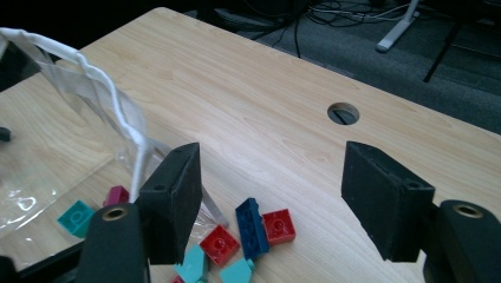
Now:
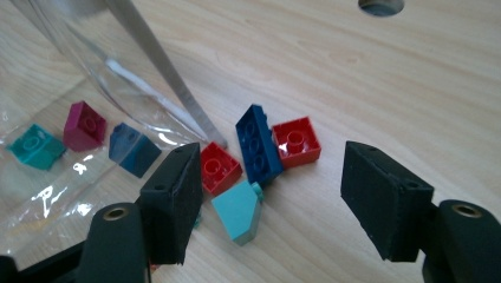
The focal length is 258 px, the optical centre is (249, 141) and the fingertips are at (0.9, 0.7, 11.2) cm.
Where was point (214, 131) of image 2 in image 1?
[220, 215]
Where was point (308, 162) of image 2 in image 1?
[287, 241]
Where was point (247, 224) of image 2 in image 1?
out of view
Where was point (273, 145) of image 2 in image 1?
[262, 229]
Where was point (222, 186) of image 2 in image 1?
[225, 259]
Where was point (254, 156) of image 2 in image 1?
[249, 236]
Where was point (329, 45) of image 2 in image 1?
[305, 145]
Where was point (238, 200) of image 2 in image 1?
[237, 271]
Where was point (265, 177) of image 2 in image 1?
[256, 254]
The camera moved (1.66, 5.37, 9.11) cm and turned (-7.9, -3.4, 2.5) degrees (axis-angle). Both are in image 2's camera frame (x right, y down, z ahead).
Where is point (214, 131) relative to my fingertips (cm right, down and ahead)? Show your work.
Match in image 1: (220, 215)
Lens distortion: small
Without the rotation = (220, 215) rotated by (7.9, 3.4, -2.5) degrees = (238, 178)
Shift in y = 178 − 131 = 47 px
Pixels from centre = 178 − 141 = 37 px
Depth = (focal length × move down − pixels from centre × move ahead) ÷ shift = (258 × 5.37 − 37 × 9.11) ÷ 47 = (1385.46 − 337.07) ÷ 47 = 1048.39 ÷ 47 = 22.3 cm
Right of the camera = (x − centre x) × depth ÷ focal length = (214 − 249) × 22.3 ÷ 258 = -3.0 cm
Down from the camera = (y − centre y) × depth ÷ focal length = (131 − 141) × 22.3 ÷ 258 = -0.9 cm
Offset = (right, down, depth) − fingertips = (-3.0, -0.9, 22.3) − (0.9, 0.7, 11.2) = (-3.9, -1.6, 11.1) cm
Between the fingers? no
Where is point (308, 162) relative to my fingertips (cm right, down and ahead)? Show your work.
Match in image 1: (287, 241)
Lens distortion: small
Without the rotation = (287, 241) rotated by (7.9, 3.4, -2.5) degrees = (304, 201)
Shift in y = 201 − 162 = 39 px
Pixels from centre = 201 − 141 = 60 px
Depth = (focal length × move down − pixels from centre × move ahead) ÷ shift = (258 × 5.37 − 60 × 9.11) ÷ 39 = (1385.46 − 546.6) ÷ 39 = 838.86 ÷ 39 = 21.5 cm
Right of the camera = (x − centre x) × depth ÷ focal length = (308 − 249) × 21.5 ÷ 258 = 4.9 cm
Down from the camera = (y − centre y) × depth ÷ focal length = (162 − 141) × 21.5 ÷ 258 = 1.8 cm
Offset = (right, down, depth) − fingertips = (4.9, 1.8, 21.5) − (0.9, 0.7, 11.2) = (4.0, 1.1, 10.3) cm
Between the fingers? no
